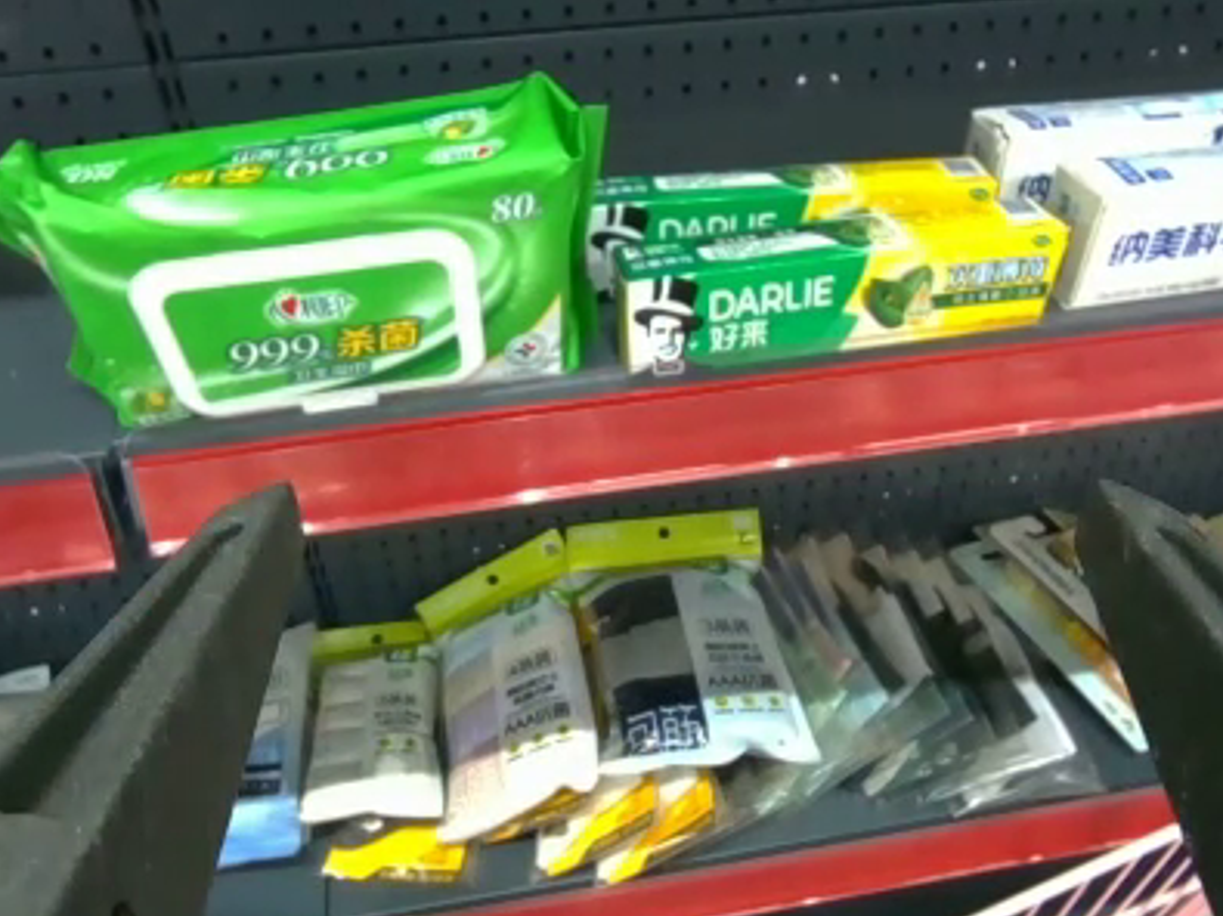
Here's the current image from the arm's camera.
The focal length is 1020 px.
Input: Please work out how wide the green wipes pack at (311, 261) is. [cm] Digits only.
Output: 10.4
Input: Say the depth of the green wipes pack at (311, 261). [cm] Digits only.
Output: 35.0
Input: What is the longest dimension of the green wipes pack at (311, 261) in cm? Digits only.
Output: 18.6
